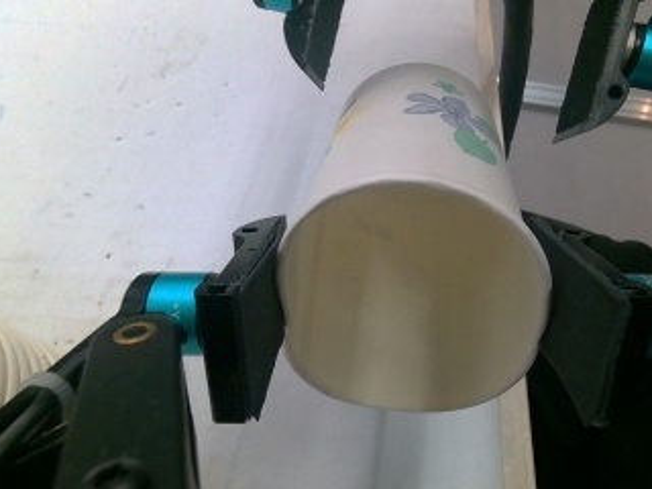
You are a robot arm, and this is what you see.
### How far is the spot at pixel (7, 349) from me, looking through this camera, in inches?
approximately 5.6 in

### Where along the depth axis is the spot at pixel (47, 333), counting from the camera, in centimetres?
approximately 22.1 cm

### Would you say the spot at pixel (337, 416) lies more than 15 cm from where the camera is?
yep

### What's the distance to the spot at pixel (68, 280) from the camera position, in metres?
approximately 0.234 m

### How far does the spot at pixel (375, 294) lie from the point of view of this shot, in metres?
approximately 0.082 m

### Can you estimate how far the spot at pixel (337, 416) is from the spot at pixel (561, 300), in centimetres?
approximately 13.9 cm

